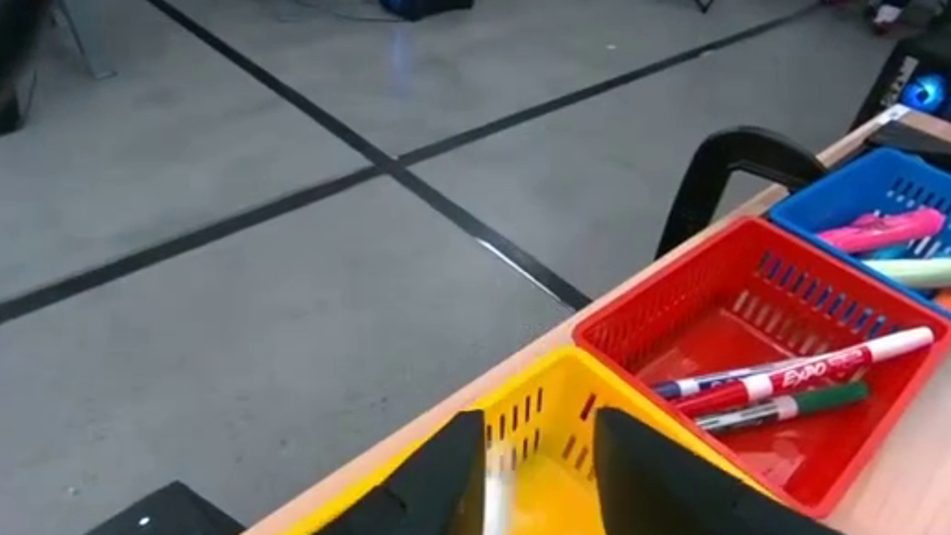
[request] For the next grasp on the blue bin near [850, 187], shift left or shift right?
[reply] right
[request] Determine the axial distance between the fingertips and the blue bin near [850, 187]. A rough figure will do.
[reply] ~29 cm
